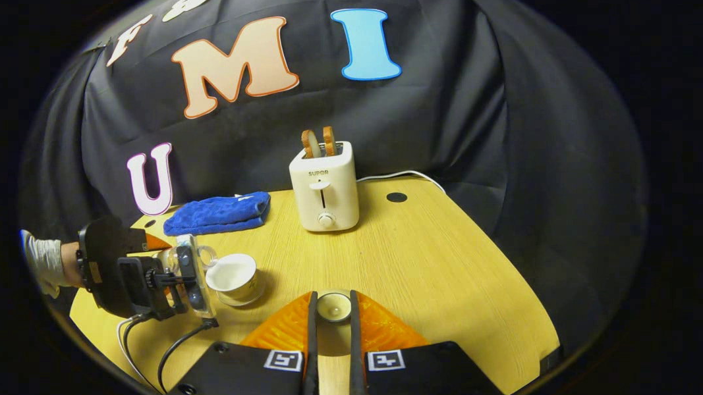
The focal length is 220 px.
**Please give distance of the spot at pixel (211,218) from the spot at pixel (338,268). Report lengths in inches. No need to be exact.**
16 in.

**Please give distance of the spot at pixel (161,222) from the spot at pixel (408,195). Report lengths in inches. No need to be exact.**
34 in.

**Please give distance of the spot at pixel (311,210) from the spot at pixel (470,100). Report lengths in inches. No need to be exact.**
23 in.

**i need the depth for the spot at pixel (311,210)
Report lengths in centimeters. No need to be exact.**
42 cm.

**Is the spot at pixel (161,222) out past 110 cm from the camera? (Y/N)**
N.

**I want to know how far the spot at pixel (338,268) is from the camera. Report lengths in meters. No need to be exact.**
0.34 m.

